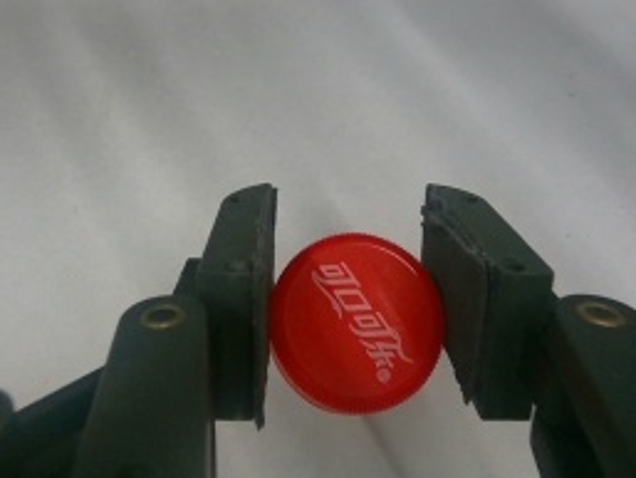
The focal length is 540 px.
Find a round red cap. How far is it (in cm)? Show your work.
Location: (355, 320)
Edge pixels: (357, 234), (357, 412)
Size in pixels = 412 - 234 = 178 px
Actual size ~ 2.8 cm
Distance = focal length * actual size / size in pixels = 540 * 2.8 / 178 = 8.5 cm
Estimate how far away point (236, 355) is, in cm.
7.7
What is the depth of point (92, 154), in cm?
15.7
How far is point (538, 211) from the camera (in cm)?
13.6
